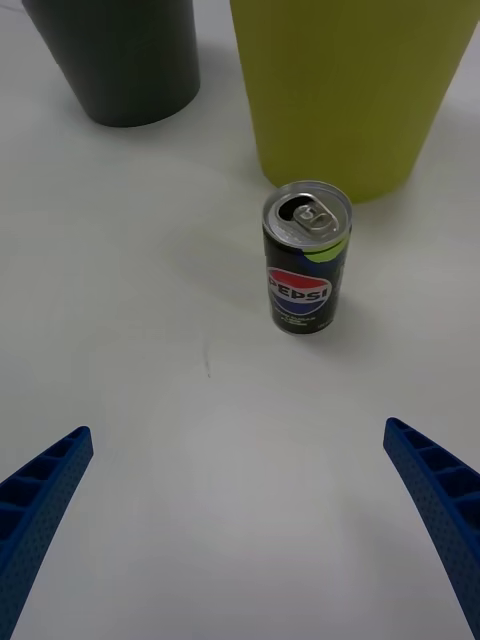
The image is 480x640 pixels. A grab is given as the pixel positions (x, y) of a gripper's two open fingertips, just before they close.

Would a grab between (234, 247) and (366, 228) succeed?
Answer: Yes

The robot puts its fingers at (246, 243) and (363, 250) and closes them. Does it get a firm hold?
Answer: Yes

